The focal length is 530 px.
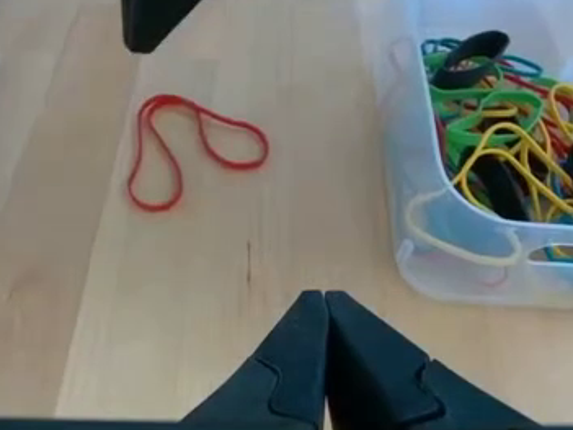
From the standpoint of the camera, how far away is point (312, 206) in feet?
0.908

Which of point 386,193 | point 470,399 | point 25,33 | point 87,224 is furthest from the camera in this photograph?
point 25,33

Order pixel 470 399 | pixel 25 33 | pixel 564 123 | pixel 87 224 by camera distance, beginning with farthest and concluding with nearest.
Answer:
pixel 25 33 > pixel 564 123 > pixel 87 224 > pixel 470 399

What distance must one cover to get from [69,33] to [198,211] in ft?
0.529

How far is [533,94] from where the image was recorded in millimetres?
300

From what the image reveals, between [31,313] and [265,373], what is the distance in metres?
0.194

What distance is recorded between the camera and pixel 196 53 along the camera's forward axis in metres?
0.335

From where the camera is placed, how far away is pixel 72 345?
0.222 metres

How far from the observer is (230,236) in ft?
0.857

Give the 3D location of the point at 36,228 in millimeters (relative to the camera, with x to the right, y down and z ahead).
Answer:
(-121, 6, 253)

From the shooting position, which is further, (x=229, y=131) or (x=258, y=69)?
(x=258, y=69)

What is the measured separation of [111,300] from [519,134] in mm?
213

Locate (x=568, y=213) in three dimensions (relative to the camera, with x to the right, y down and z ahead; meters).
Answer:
(0.140, -0.001, 0.263)

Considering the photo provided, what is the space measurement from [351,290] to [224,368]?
7.0 cm

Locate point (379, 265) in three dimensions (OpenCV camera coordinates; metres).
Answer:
(0.046, 0.025, 0.261)

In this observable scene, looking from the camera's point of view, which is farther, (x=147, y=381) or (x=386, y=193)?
(x=386, y=193)

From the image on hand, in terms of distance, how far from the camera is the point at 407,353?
0.076 metres

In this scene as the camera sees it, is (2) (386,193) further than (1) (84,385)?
Yes

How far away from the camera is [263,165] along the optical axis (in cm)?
28.9

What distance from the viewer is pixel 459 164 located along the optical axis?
257mm

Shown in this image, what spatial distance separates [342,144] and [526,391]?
0.513 ft

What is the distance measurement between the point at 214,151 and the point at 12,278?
12.0cm

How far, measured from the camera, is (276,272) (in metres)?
0.253
